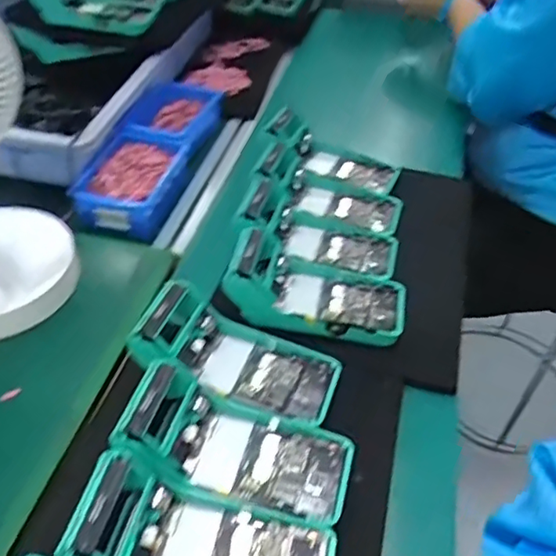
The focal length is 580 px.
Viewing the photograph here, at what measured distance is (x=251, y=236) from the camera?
0.552m

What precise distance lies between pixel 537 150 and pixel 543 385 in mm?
692

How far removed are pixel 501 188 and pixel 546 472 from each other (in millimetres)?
644

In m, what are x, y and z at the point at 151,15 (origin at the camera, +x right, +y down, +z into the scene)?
(-0.179, -0.371, 0.818)

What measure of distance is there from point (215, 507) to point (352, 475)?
0.360 ft

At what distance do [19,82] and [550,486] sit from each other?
0.497m

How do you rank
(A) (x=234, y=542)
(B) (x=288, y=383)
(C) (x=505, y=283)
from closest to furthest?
1. (A) (x=234, y=542)
2. (B) (x=288, y=383)
3. (C) (x=505, y=283)

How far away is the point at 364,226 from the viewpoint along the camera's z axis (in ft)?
2.233

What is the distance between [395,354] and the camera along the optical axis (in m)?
0.539

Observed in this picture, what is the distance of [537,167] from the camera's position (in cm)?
87.3

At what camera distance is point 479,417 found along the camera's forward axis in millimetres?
1732

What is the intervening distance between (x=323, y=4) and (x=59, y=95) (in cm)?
54.9

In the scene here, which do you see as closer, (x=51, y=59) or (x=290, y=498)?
(x=290, y=498)

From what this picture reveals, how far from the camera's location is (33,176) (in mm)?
696

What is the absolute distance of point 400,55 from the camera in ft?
3.234

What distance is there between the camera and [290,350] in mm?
524

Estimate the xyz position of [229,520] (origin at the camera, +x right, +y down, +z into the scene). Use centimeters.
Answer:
(-3.5, 17.4, 41.5)

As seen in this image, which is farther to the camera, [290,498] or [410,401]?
[410,401]

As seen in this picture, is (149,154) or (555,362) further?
(555,362)

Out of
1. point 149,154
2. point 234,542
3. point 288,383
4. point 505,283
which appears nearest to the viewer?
point 234,542

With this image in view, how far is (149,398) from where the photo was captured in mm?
417

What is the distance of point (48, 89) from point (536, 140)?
0.715 m

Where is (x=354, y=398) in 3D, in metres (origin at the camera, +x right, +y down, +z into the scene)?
(0.064, 0.102, 0.488)
